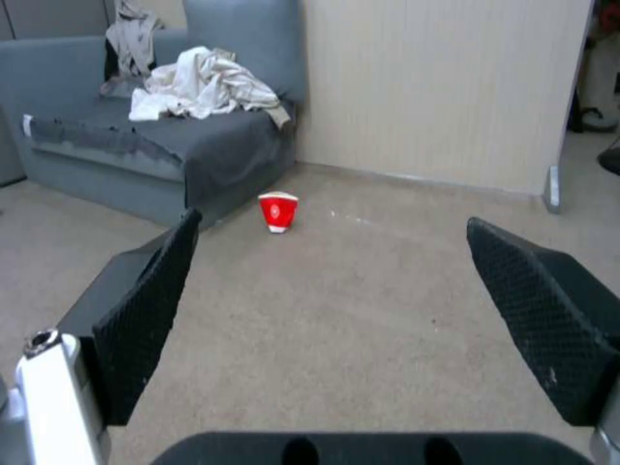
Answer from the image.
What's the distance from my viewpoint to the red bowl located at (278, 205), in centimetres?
Looking through the camera, the red bowl located at (278, 205) is about 115.1 centimetres away.
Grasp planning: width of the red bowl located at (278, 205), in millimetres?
The true width of the red bowl located at (278, 205) is 126 millimetres.
